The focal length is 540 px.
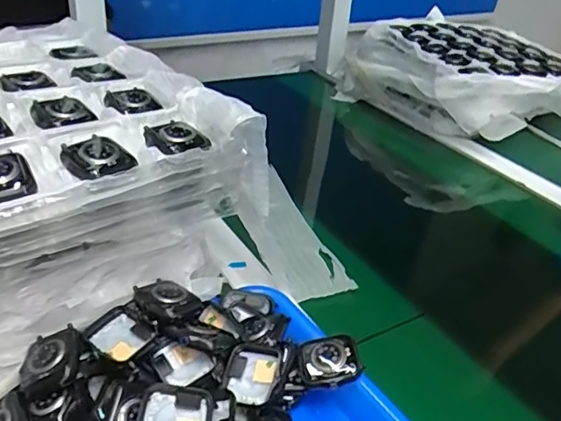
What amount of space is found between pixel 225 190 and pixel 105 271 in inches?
3.94

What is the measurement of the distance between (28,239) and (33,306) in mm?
66

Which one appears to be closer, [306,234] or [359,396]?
[359,396]

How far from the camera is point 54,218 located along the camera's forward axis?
0.32 metres

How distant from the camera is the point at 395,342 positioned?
101.0 cm

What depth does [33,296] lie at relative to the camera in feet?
1.17

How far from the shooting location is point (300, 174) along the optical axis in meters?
1.10

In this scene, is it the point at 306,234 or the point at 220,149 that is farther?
the point at 306,234

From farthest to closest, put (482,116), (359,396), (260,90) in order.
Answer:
(260,90)
(482,116)
(359,396)

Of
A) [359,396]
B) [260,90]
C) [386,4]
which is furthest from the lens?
[386,4]

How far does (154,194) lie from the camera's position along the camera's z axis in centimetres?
35.8

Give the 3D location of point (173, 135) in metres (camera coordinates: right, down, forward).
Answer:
(-0.075, -0.052, 0.378)

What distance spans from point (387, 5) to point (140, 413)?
57.24 inches

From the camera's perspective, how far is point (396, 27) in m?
0.88

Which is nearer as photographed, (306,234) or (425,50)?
(306,234)

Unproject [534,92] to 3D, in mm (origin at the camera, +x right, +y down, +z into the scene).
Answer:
(359, -166, 758)

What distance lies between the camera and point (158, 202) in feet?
1.19

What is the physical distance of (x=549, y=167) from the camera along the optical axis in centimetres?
76.8

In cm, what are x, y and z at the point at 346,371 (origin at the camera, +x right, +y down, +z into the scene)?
(4.5, 11.0, 37.0)

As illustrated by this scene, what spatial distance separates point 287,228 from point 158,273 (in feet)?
0.59

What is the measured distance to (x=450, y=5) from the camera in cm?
174.1

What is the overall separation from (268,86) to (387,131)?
0.892ft

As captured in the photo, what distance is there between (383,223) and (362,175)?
194 mm
